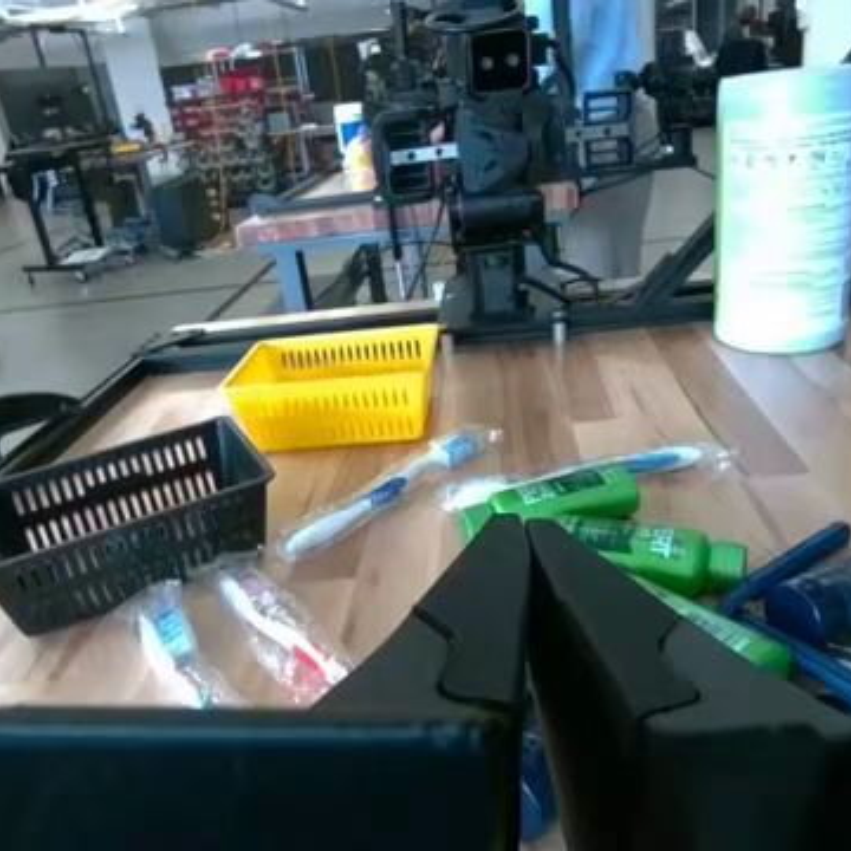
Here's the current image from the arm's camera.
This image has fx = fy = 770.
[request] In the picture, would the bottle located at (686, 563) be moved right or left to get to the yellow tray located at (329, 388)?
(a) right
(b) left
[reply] (b)
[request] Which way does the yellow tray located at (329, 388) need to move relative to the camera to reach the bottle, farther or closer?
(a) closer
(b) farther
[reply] (a)
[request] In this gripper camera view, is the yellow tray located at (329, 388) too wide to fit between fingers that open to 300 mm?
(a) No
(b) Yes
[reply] (a)
